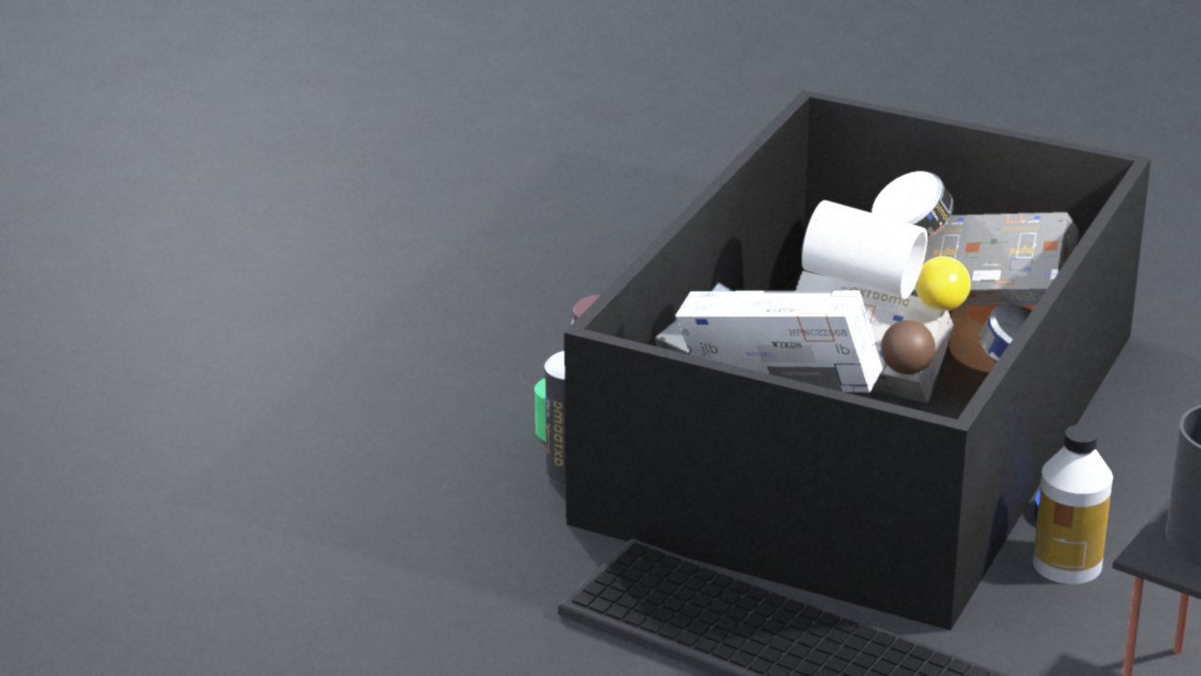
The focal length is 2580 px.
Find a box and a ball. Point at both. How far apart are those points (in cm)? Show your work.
Box: pixel (785, 335), depth ≈ 243.0 cm
Ball: pixel (943, 284), depth ≈ 266.6 cm
Gap across the image ≈ 18.7 cm
Depth gap = 266.6 - 243.0 = 23.6 cm
Straight-line distance = sqrt(gap across the image^2 + depth gap^2) = sqrt(18.7^2 + 23.6^2) = 30.1 cm
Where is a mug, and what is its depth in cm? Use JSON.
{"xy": [864, 249], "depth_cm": 263.1}
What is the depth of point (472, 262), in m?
3.017
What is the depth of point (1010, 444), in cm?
245.1
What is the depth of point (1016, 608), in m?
2.429
